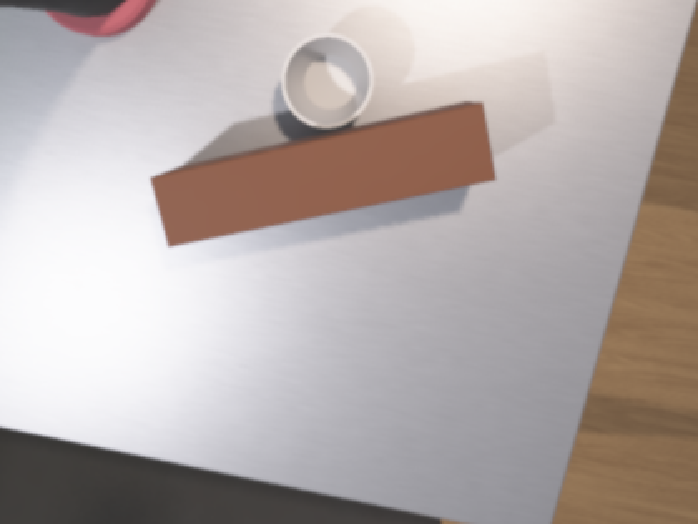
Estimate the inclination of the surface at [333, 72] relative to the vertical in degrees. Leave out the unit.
90
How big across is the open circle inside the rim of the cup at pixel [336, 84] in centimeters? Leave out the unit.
5.3
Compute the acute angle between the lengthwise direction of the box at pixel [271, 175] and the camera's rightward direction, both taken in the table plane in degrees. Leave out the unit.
12
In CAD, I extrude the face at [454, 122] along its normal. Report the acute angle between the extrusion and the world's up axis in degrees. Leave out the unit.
0
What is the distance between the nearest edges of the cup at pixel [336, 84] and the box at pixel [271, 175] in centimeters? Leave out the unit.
0.4
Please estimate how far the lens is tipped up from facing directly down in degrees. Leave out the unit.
14
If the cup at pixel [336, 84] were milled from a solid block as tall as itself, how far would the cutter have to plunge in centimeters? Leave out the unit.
4.2
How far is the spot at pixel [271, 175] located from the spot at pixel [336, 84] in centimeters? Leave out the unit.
9.7
